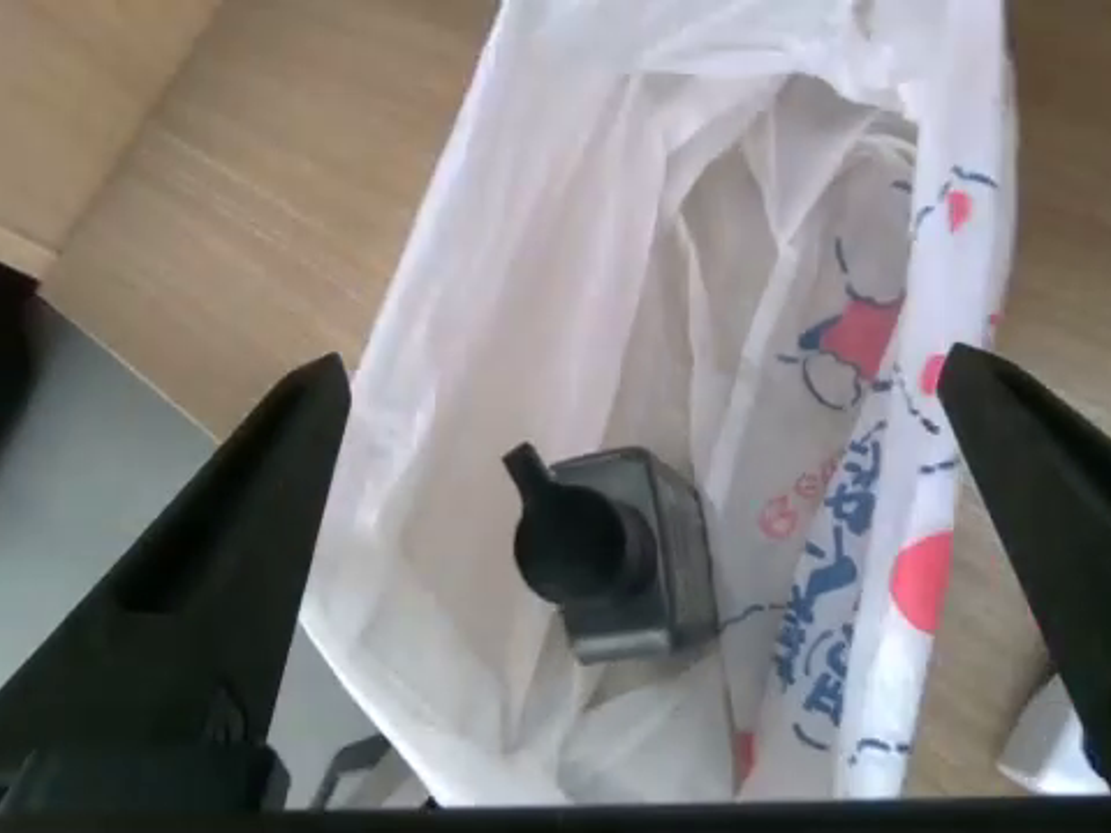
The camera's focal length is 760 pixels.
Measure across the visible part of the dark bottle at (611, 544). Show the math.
True size ≈ 6.0 cm
Endpoints: (602, 453), (623, 656)
Apparent size = √((623 - 602)² + (656 - 453)²) = 204 px
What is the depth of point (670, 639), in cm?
21.4
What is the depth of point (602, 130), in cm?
29.3
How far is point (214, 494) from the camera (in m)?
0.087
